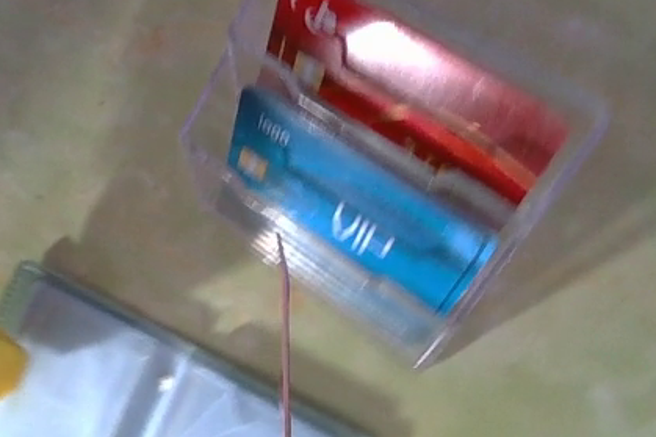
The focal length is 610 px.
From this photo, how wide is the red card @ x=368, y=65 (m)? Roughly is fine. Just about 0.03 meters.
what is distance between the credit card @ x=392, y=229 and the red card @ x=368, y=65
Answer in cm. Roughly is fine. 5 centimeters or so.
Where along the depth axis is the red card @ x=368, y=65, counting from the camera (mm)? Looks like 173 millimeters.
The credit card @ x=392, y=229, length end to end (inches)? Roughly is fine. 3 inches end to end.
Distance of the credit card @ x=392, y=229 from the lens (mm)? 181 millimeters or so.
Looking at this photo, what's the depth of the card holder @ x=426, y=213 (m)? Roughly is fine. It's 0.17 meters away.
